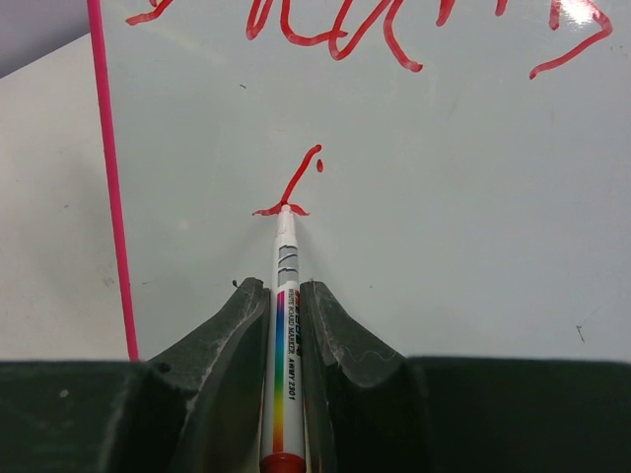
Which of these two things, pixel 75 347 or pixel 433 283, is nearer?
pixel 433 283

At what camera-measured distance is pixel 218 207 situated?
20.7 centimetres

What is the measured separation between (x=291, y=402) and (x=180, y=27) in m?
0.159

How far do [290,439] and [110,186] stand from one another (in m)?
0.165

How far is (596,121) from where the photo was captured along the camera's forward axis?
0.587ft

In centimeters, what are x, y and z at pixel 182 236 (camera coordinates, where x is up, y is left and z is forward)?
(0.0, 6.7, 21.4)

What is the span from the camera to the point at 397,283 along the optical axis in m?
0.212

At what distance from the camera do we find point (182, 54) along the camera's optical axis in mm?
183

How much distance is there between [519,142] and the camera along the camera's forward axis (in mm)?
184

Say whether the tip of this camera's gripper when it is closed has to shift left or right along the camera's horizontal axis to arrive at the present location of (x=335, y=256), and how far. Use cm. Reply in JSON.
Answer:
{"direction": "right", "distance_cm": 2.1}

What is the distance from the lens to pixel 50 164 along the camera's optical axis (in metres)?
0.361

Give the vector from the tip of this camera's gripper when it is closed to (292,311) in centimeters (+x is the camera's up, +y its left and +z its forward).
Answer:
(-0.5, -0.4, -1.7)

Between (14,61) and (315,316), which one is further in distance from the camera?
(14,61)

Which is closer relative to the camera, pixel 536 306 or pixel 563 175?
pixel 563 175

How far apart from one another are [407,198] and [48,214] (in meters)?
0.294

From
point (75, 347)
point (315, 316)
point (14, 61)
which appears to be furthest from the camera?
point (14, 61)

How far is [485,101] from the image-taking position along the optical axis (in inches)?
7.08

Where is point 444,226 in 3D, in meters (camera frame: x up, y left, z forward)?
(0.005, -0.059, 0.200)

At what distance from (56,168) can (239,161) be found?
0.250 meters

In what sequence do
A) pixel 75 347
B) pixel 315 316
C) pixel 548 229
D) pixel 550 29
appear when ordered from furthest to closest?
1. pixel 75 347
2. pixel 548 229
3. pixel 550 29
4. pixel 315 316

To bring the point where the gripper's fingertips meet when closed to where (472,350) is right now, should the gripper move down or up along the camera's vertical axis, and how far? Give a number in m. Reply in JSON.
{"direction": "down", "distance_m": 0.040}

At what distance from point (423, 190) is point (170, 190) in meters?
0.120

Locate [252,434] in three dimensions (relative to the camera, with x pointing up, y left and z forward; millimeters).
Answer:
(-40, 13, 85)

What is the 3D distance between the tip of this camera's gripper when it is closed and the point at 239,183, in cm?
7.2

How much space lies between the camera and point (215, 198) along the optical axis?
20.5 cm

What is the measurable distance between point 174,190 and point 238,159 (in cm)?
3.7

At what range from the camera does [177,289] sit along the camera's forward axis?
0.225 m
